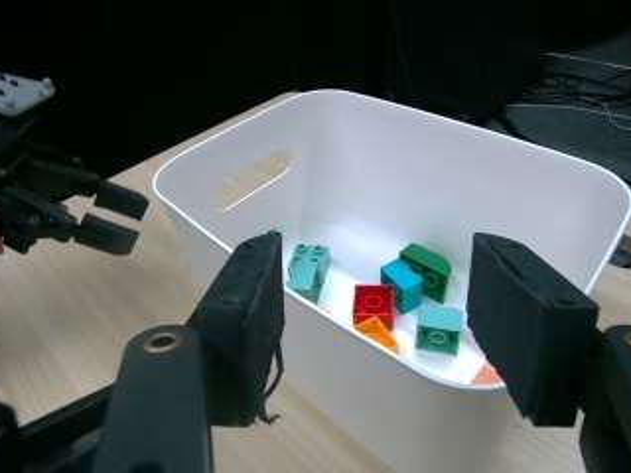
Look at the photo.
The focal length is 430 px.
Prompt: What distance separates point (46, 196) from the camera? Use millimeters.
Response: 350 mm

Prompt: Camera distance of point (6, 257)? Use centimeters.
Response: 48.3 cm

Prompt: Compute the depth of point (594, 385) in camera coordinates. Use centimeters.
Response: 6.5 cm

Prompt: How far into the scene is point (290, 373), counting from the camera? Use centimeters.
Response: 28.8 cm

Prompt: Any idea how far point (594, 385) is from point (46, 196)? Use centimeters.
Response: 38.7 cm

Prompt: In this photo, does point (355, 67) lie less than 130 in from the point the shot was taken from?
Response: Yes

